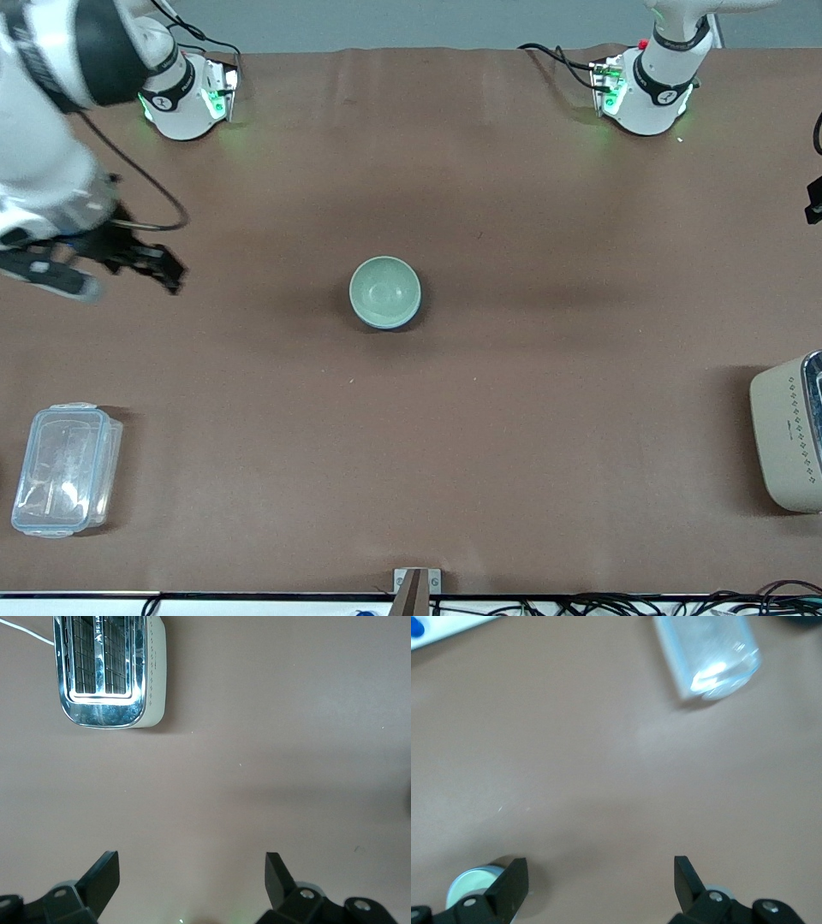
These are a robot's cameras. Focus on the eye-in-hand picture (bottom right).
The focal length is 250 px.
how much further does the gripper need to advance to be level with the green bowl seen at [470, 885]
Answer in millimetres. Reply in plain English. The remaining forward travel before the fingers are even with the green bowl seen at [470, 885] is 290mm.
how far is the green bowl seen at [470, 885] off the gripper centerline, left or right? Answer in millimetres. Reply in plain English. The lateral offset of the green bowl seen at [470, 885] from the gripper fingertips is 270mm left.
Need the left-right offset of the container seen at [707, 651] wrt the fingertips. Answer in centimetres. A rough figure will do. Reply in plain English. The left/right displacement of the container seen at [707, 651] relative to the tool tip is 17cm right.
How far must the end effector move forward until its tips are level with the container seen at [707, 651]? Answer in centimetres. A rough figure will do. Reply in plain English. The forward distance from the fingertips along the gripper's pointing direction to the container seen at [707, 651] is 30cm.
